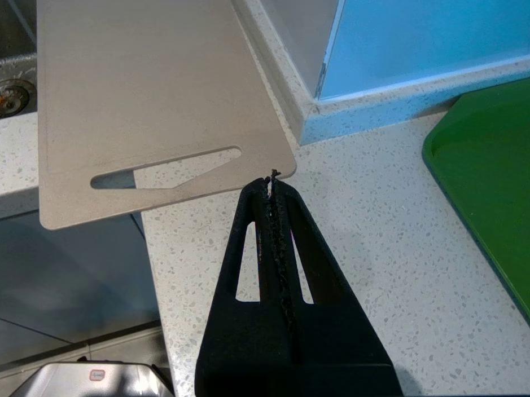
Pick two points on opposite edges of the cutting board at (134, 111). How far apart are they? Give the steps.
Real size ≈ 25.3 cm
Edge pixels: (38, 114), (273, 109)
Size in the image = √((273 - 38)² + (114 - 109)²) = 235 px
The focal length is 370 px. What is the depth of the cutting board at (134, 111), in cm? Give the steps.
Depth = focal length · real size / size in the image = 370 · 25.3 / 235 = 39.8 cm
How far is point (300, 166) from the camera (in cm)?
36.5
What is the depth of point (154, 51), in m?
0.432
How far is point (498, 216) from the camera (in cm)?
34.5
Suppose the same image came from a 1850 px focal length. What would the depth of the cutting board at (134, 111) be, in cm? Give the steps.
Depth = focal length · real size / size in the image = 1850 · 25.3 / 235 = 199.2 cm
